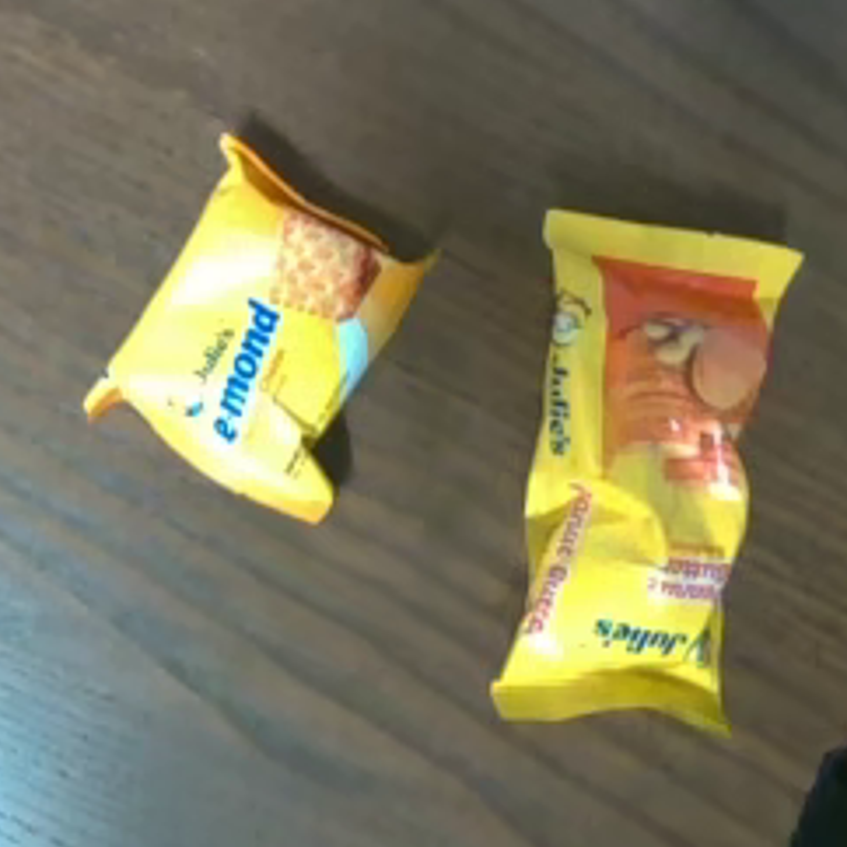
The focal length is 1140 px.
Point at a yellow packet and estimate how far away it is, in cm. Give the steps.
Position in the image: (670, 295)
Edges: (621, 707), (674, 234)
Size in the image = √((674 − 621)² + (707 − 234)²) = 476 px
Actual size ≈ 11.2 cm
Distance from the camera = focal length × actual size / size in the image = 1140 × 11.2 / 476 = 26.8 cm
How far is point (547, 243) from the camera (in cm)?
29.4
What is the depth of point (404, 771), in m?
0.284
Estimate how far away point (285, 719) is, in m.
0.283
